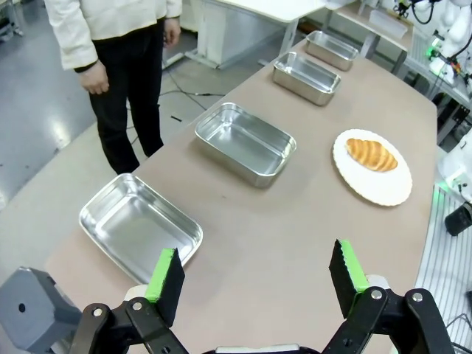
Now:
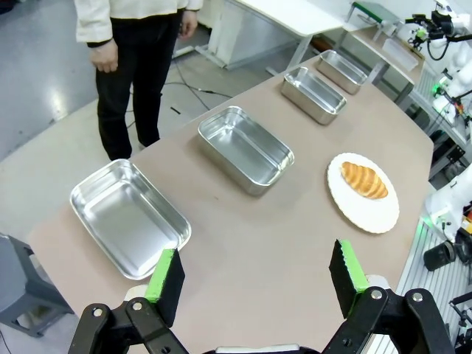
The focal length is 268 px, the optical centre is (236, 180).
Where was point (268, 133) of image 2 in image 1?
[265, 123]
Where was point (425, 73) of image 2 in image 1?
[416, 38]
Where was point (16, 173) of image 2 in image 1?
[30, 207]
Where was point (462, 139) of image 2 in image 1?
[465, 98]
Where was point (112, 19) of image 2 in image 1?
[94, 41]
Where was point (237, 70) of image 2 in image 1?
[230, 68]
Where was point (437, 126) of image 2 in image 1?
[438, 89]
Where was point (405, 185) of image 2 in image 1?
[414, 153]
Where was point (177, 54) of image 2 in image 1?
[168, 64]
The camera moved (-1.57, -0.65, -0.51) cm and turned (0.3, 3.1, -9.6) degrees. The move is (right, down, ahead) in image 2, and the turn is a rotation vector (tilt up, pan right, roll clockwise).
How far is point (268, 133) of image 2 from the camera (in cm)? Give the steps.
In image 1: (265, 123)
Lens distortion: small
Without the rotation = (265, 123) rotated by (-0.3, -3.1, 9.6) degrees = (259, 129)
Shift in x = 259 - 268 = -9 px, too small to triangulate
Depth by eye ≈ 55.5 cm
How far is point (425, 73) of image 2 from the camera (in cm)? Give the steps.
In image 1: (416, 38)
Lens distortion: too large to triangulate
Depth by eye ≈ 186.5 cm
